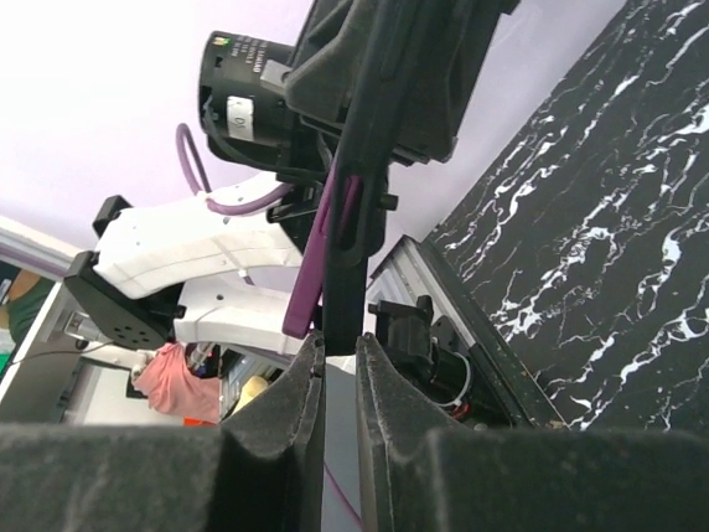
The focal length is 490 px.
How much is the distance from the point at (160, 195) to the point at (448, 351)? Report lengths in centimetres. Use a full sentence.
The point at (160, 195) and the point at (448, 351) sit about 44.5 centimeters from each other.
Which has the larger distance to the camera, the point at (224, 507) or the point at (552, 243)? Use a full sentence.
For the point at (224, 507) versus the point at (552, 243), the deeper object is the point at (552, 243).
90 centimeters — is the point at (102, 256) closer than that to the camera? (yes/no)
yes
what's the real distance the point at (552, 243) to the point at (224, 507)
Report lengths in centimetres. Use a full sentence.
As the crow flies, the point at (552, 243) to the point at (224, 507) is 56.6 centimeters.
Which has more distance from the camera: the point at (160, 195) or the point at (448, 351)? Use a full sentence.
Of the point at (448, 351) and the point at (160, 195), the one farther from the camera is the point at (160, 195).
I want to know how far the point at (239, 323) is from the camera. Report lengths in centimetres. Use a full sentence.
The range from the camera to the point at (239, 323) is 46.0 centimeters.
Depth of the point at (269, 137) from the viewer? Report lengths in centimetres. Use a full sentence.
The depth at the point at (269, 137) is 26.6 centimeters.
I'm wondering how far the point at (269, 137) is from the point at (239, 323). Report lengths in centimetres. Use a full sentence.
The segment joining the point at (239, 323) and the point at (269, 137) has a length of 23.9 centimeters.
